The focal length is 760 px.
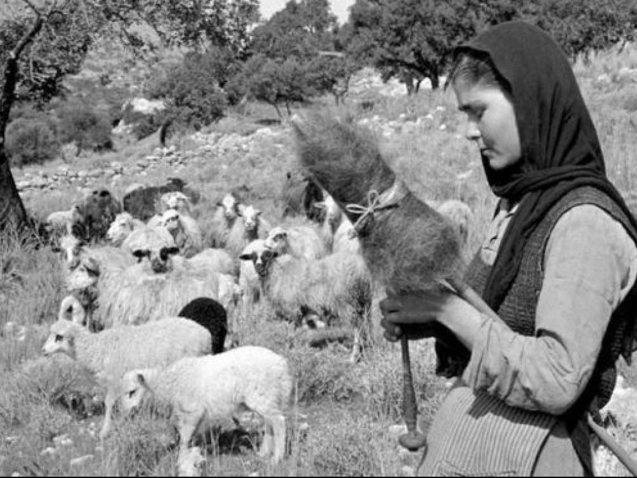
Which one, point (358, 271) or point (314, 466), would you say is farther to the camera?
point (358, 271)

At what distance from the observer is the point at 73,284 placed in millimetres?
7751

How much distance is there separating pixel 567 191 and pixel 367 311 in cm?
514

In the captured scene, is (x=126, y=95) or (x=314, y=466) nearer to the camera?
(x=314, y=466)

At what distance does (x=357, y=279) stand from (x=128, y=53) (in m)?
7.08

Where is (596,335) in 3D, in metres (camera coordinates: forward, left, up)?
(1.90, -0.70, -0.24)

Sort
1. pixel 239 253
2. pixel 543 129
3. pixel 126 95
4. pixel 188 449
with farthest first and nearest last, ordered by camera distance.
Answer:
pixel 126 95
pixel 239 253
pixel 188 449
pixel 543 129

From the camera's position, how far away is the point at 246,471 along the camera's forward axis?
10.4 ft

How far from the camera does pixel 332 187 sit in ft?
7.70

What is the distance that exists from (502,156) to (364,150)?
0.42 metres

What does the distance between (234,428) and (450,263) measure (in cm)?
312

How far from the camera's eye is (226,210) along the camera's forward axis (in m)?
10.9

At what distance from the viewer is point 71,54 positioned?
1147 cm

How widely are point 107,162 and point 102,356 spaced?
26.9m

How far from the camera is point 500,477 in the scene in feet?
6.96

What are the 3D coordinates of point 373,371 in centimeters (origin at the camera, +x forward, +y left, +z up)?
(551, -40, -96)

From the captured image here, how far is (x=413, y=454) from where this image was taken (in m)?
3.91

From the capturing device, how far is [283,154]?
19.7 m

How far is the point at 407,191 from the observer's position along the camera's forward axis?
7.61ft

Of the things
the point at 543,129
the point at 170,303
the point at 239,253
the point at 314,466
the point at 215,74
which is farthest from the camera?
the point at 215,74

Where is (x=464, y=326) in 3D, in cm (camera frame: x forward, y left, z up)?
(205, -39, -24)

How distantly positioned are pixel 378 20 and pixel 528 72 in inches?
1590

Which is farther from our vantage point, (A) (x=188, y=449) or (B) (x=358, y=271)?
(B) (x=358, y=271)
